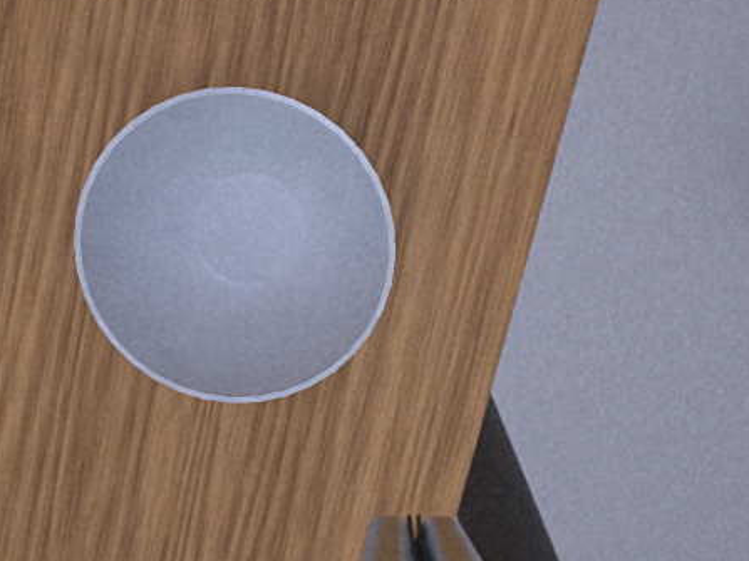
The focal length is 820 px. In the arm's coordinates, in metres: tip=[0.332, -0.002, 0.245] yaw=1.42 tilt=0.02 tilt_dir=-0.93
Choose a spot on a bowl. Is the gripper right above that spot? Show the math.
Bowl: at (235, 245)
Spot straight below the gripper: (379, 224)
Error right in the picture: about -0.077 m
Error up in the picture: about -0.018 m
Picture right, in the arm's axes = (cos(yaw), sin(yaw)) = (cos(1.42), sin(1.42)) = (0.150, 0.989)
Picture up, in the arm's axes = (-sin(yaw), cos(yaw)) = (-0.989, 0.150)
Move = error right * picture right + error up * picture up = -0.077 * (0.150, 0.989) + (-0.018) * (-0.989, 0.150) = (0.006, -0.079) m
Goal = tip + move = (0.332, -0.002) + (0.006, -0.079) = (0.338, -0.081) m
Length of the move = sqrt(0.006^2 + (-0.079)^2) = 0.079 m
Lined up (within 0.02 m)? 0.079 >= 0.02, so no
